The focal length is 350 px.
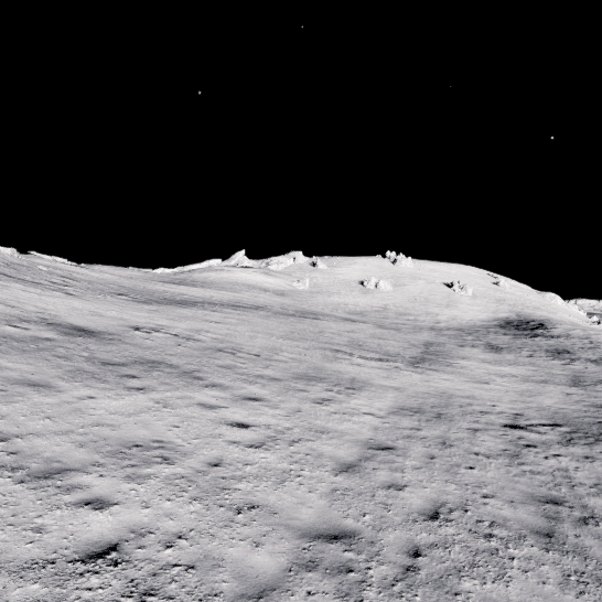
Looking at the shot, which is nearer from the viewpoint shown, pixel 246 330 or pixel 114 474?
pixel 114 474

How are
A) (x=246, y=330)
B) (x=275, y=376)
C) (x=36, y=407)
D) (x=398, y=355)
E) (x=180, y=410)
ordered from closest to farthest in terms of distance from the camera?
(x=36, y=407) < (x=180, y=410) < (x=275, y=376) < (x=246, y=330) < (x=398, y=355)

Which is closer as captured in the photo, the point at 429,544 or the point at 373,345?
the point at 429,544

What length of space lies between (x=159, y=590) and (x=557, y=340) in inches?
2180

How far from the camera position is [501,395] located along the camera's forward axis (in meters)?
17.7

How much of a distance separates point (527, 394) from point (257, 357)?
1479 centimetres

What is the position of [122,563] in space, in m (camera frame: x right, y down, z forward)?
(-2.38, 3.53, 4.71)

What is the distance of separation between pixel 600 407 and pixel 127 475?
2140cm

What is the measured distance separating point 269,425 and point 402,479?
12.3 ft

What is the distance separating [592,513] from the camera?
25.3ft

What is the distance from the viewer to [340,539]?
5870 mm

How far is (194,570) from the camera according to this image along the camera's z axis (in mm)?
4800

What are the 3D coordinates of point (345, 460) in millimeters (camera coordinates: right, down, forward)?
(1128, 4006, 8680)

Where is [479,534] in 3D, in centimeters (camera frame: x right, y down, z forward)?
(338, 444, 646)

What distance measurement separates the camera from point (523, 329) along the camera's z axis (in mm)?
57726

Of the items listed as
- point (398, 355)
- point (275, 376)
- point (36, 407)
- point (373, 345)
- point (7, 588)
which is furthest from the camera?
point (373, 345)

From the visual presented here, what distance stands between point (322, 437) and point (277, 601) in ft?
17.3

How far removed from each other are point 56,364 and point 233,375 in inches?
215

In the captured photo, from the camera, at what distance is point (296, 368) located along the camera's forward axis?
52.2 ft

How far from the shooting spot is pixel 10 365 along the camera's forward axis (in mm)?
10116

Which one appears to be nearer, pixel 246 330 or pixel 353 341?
pixel 246 330

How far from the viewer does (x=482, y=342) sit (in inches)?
1584

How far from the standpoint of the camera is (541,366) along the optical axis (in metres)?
27.9
